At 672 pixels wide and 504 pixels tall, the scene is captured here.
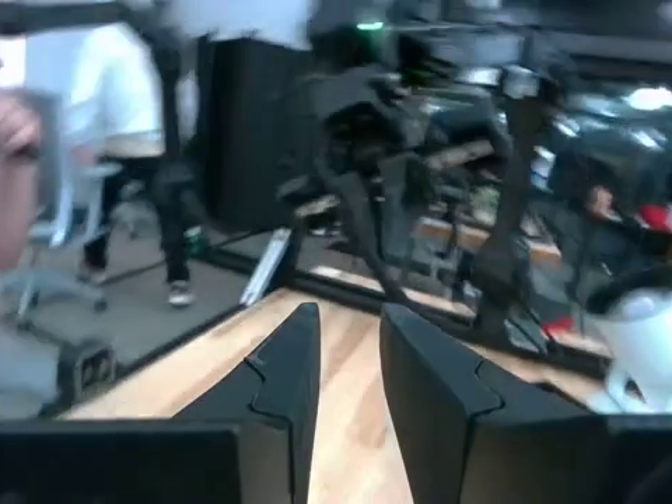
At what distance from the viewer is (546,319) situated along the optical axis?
752 mm

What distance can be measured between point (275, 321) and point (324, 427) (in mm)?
252

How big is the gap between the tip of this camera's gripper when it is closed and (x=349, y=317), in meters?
0.661

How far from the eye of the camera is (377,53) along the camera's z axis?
0.372m

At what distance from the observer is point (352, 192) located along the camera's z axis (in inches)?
13.45

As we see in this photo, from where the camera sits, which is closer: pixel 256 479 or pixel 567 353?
pixel 256 479

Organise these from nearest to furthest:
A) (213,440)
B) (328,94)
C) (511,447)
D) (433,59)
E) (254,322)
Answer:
(213,440)
(511,447)
(328,94)
(433,59)
(254,322)

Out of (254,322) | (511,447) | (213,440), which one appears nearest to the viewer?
(213,440)

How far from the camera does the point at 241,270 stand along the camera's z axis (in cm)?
87.2

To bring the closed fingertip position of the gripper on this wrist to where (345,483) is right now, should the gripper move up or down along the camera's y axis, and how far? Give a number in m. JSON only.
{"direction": "down", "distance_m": 0.184}

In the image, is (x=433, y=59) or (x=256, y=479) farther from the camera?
(x=433, y=59)

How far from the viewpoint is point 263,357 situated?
76 mm

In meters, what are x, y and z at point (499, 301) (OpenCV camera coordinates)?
(0.248, 0.076, 0.709)

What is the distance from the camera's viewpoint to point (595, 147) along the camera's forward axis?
3697 millimetres

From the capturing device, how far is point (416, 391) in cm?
8.4

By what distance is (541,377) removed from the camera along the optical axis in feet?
2.203

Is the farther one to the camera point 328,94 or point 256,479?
point 328,94

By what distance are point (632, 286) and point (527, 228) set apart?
0.468 ft

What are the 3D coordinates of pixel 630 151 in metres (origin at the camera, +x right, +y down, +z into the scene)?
(2.312, -0.787, 3.660)

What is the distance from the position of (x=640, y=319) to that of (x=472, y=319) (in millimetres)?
288

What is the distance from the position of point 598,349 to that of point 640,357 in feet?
0.772

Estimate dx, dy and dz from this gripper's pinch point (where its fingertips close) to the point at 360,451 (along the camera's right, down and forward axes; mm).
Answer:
(18, 175, 333)

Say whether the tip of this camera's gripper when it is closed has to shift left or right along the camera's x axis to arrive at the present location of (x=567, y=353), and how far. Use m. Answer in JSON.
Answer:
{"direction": "right", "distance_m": 0.350}

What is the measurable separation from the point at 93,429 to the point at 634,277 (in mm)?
657

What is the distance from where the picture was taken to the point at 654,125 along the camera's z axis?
3.649 meters

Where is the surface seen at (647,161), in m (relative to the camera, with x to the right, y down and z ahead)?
(2.426, -0.704, 3.638)

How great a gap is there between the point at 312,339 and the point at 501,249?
0.623 metres
